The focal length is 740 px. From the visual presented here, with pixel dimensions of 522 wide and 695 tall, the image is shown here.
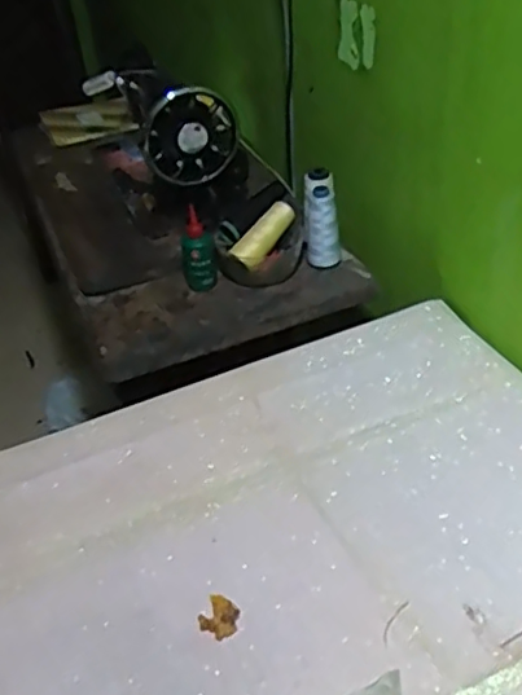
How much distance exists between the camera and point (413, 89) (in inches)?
33.80

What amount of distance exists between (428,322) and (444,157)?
0.192m

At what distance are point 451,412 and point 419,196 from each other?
287 millimetres

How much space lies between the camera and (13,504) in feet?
2.435

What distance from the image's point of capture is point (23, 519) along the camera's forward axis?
72.6 cm

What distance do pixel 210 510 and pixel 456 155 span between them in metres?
0.465

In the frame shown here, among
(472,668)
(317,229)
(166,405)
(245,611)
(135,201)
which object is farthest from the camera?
(135,201)

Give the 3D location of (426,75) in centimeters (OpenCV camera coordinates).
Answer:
(18.7, -30.7, 82.1)

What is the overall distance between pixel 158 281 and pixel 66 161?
0.428 m

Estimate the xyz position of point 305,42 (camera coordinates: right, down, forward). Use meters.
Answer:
(0.061, -0.424, 1.008)

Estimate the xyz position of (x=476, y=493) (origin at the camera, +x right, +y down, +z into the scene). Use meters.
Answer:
(0.202, 0.137, 0.699)

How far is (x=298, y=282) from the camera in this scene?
982 millimetres

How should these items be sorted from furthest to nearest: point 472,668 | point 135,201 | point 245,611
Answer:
point 135,201 → point 245,611 → point 472,668

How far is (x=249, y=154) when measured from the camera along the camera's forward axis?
1.048 metres

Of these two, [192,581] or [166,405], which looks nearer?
[192,581]

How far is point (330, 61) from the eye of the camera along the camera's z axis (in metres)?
0.996

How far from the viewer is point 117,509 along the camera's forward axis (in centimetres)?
72.3

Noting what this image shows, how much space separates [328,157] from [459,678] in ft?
2.388

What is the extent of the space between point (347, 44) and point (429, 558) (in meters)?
0.627

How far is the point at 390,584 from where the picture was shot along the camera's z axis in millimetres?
639

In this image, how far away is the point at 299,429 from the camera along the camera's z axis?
78.3 cm

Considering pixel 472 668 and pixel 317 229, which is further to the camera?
pixel 317 229

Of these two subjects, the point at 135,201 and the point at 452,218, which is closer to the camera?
the point at 452,218
